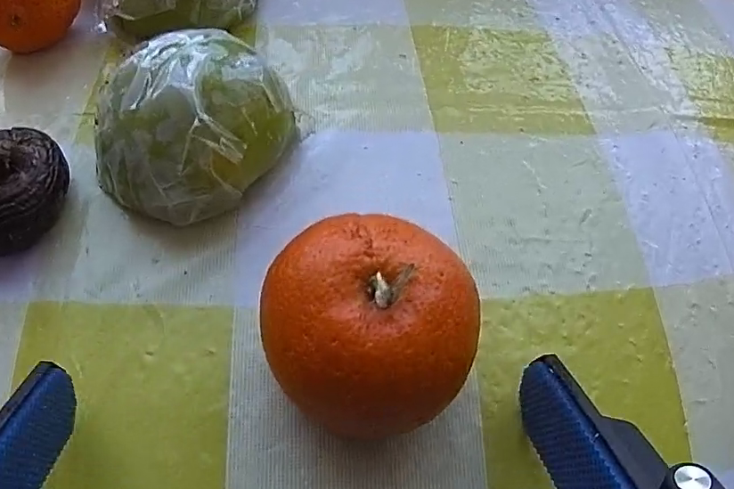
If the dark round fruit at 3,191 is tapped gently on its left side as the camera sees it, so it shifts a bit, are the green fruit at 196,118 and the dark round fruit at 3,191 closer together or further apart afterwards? Closer together
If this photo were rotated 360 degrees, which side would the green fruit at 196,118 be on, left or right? Left
